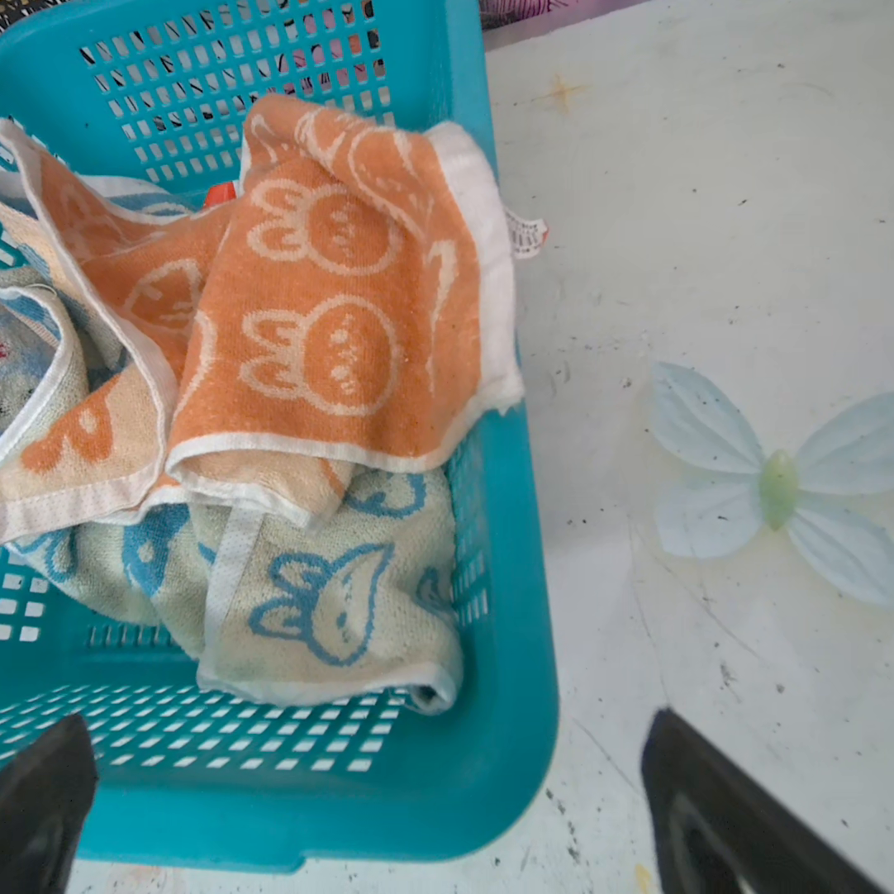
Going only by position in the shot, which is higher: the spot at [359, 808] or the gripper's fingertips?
The gripper's fingertips.
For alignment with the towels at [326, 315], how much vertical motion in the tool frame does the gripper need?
23 millimeters up.
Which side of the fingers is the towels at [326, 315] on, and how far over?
14 millimeters left.
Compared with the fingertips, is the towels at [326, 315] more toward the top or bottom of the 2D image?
Top.
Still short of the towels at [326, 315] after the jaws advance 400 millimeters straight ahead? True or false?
False.
